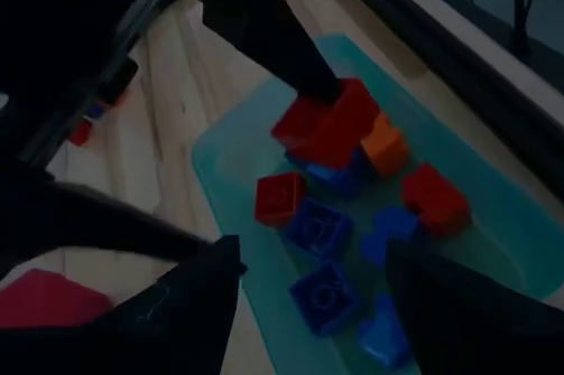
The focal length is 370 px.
Q: Measured horizontally, which side edge of the photo is a longer distance from the small blue cube at pixel 381,336: right or left?
A: left
Q: In which direction, left or right, would the small blue cube at pixel 381,336 travel across the frame if it were brought toward the middle?
A: left
